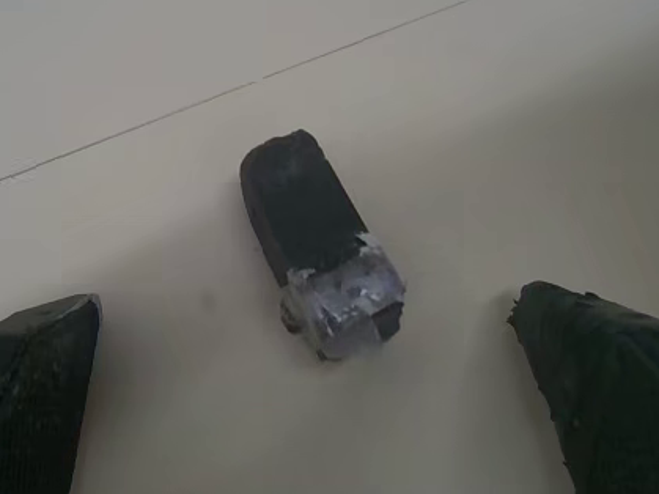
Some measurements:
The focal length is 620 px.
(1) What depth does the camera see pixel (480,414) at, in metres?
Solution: roughly 0.101 metres
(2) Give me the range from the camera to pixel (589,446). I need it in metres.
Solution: roughly 0.082 metres
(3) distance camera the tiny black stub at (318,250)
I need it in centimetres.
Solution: roughly 9.2 centimetres
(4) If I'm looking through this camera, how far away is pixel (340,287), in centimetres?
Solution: roughly 8.9 centimetres
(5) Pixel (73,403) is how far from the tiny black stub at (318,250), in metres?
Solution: roughly 0.040 metres
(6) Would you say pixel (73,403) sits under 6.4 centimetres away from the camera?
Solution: no
